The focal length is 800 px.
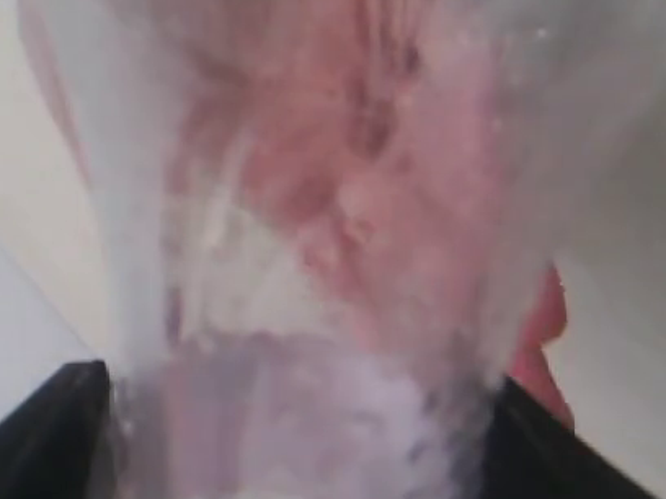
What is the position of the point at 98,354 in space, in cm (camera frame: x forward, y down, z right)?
(55.3, 7.3, -16.2)

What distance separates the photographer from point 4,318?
0.55m

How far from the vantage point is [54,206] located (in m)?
0.48

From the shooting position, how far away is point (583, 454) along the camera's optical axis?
0.314 feet

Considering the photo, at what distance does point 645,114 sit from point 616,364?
0.10 meters

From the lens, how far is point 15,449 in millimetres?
89

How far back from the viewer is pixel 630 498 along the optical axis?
0.09m

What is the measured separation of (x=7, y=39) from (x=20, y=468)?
39.4 cm

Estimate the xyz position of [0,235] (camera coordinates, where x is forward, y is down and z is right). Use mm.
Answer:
(554, -10, -233)

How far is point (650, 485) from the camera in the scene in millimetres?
313

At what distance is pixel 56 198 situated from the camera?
478mm

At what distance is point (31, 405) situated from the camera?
101 millimetres

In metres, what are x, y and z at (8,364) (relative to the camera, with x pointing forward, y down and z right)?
(0.539, 0.078, -0.220)

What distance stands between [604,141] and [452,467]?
16.3 cm

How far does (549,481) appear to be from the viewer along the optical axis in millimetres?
89
